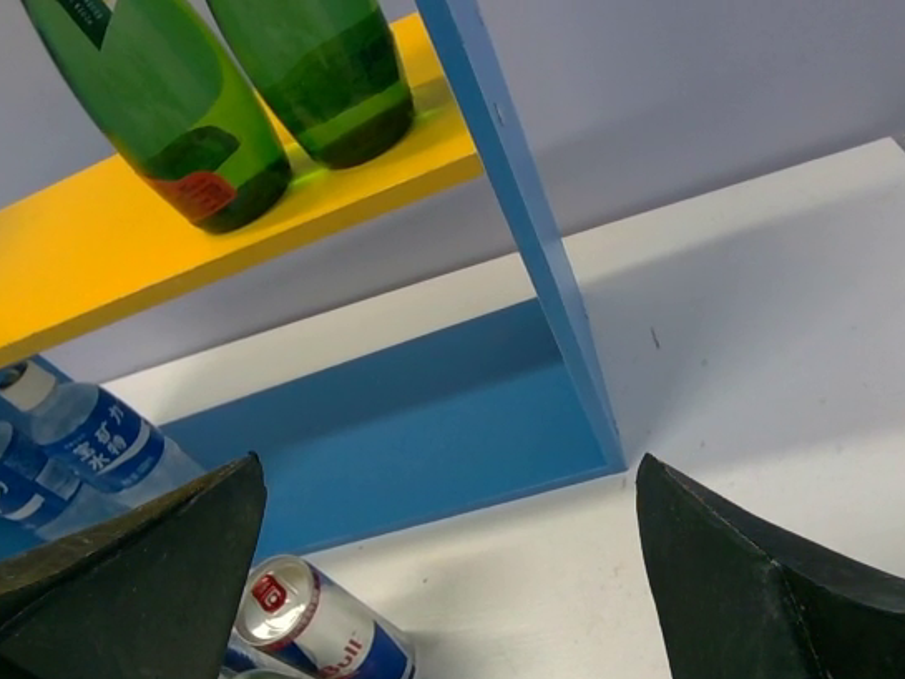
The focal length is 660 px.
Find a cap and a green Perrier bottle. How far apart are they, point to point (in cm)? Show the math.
Cap: at (27, 382), depth ~ 44.4 cm
Green Perrier bottle: at (141, 62), depth ~ 26.3 cm
Gap across the image ~ 21.2 cm
Depth gap = 44.4 - 26.3 = 18.1 cm
Total distance = sqrt(gap across the image**2 + depth gap**2) = sqrt(21.2**2 + 18.1**2) = 27.9 cm
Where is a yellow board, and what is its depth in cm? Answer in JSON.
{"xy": [88, 249], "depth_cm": 38.7}
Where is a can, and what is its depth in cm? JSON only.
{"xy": [296, 615], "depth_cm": 34.7}
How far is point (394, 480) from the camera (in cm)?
54.1
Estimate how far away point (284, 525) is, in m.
0.555
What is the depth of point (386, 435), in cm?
57.5
